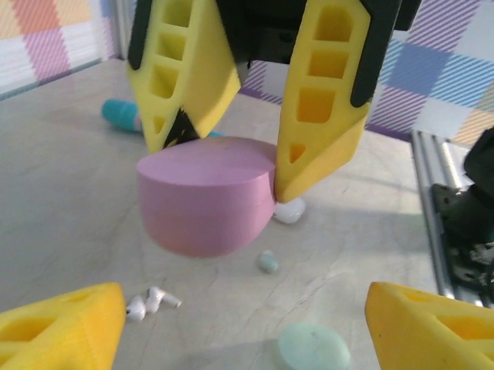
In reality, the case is 37 millimeters wide.
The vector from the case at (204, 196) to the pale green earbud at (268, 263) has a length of 269 millimeters.
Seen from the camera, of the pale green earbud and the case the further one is the pale green earbud.
